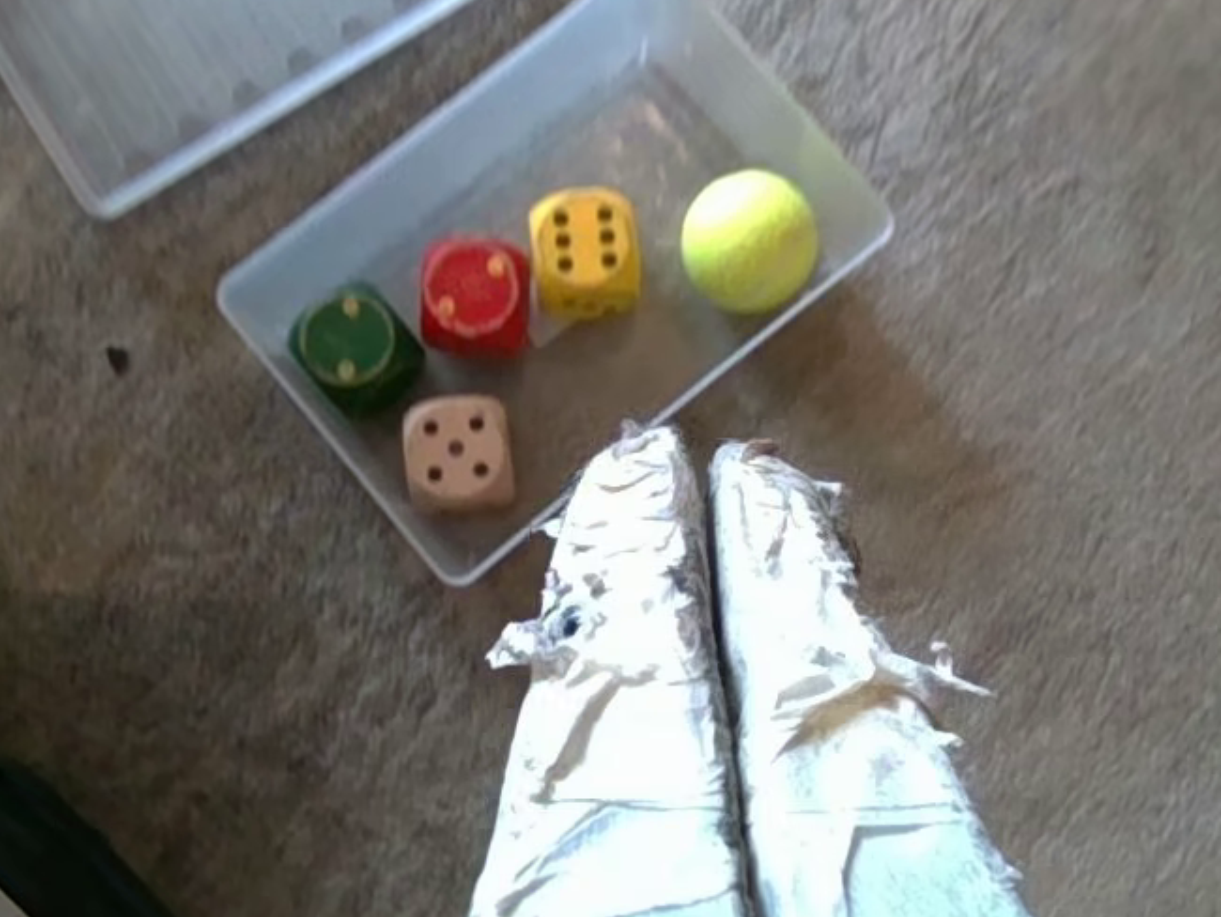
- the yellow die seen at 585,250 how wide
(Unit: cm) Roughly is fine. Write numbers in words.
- Five centimetres
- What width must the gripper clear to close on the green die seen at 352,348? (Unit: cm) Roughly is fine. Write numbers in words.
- Five centimetres
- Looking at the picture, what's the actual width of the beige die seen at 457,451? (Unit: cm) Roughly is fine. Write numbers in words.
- Five centimetres
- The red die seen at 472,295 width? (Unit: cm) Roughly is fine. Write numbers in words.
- Five centimetres
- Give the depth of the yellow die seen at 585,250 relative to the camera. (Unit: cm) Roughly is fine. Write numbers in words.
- Fifty-eight centimetres
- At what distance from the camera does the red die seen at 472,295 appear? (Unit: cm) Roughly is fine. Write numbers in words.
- Fifty-eight centimetres
